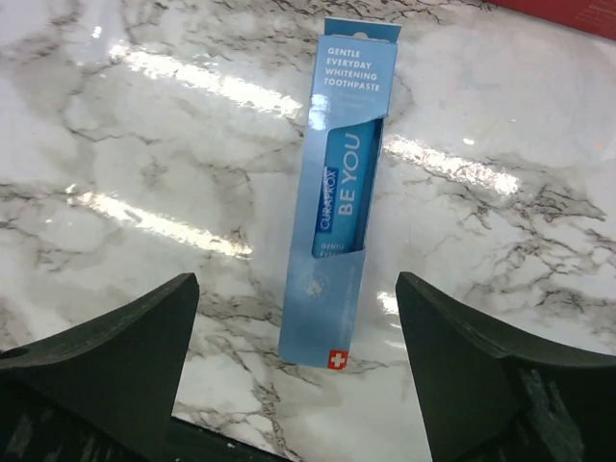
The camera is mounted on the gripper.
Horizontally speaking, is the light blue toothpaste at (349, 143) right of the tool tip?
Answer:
yes
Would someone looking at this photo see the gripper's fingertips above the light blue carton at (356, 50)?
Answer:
No.
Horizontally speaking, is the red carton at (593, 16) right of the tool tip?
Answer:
yes
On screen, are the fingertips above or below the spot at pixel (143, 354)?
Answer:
Above.
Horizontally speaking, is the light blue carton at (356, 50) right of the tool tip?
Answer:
yes
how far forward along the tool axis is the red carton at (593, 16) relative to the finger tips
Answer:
11.2 cm.
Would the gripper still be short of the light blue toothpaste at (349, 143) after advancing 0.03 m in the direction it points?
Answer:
yes
